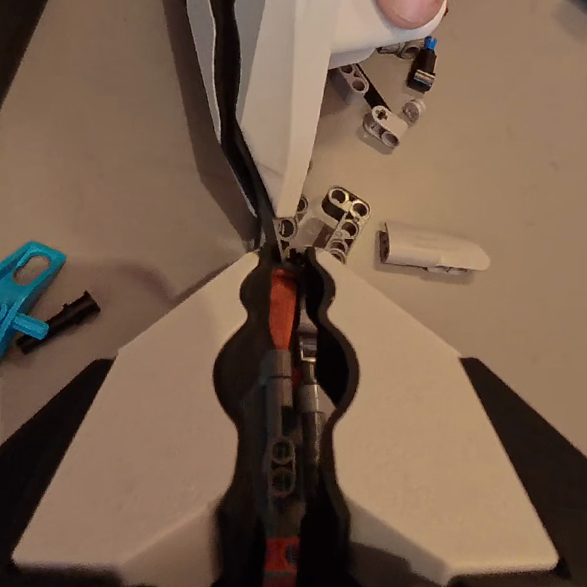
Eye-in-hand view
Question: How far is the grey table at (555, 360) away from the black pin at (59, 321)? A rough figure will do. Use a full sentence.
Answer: The distance separating the grey table at (555, 360) and the black pin at (59, 321) is roughly 17 centimeters.

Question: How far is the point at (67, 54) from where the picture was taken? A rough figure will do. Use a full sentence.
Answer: In camera coordinates, the point at (67, 54) has a depth of 18 centimeters.

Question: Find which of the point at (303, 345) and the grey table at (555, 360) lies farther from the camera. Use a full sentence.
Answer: Out of the point at (303, 345) and the grey table at (555, 360), the one further from the camera is the grey table at (555, 360).

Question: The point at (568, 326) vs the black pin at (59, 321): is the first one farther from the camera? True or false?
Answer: true

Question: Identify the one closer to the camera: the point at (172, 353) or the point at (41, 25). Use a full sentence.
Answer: In this photo, of the point at (172, 353) and the point at (41, 25), the one closer to the camera is the point at (172, 353).

